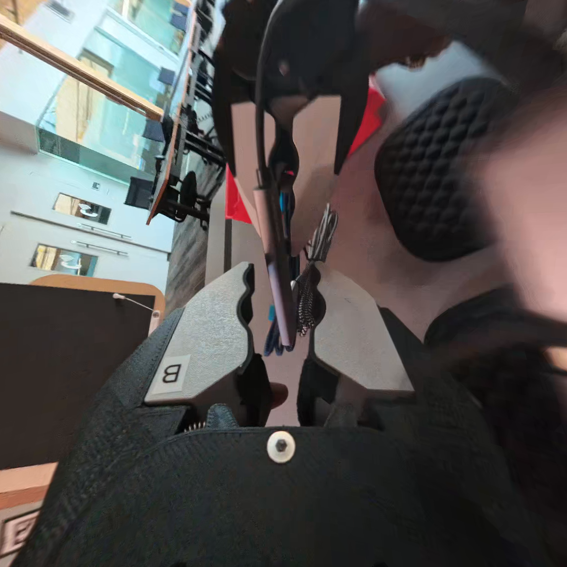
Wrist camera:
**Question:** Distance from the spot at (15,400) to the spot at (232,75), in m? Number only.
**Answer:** 0.55

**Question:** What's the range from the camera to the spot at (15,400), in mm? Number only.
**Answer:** 376

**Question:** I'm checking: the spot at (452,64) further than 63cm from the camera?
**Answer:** nope

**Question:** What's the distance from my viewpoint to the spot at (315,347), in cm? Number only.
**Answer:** 8

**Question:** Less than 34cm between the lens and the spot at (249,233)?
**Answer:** nope

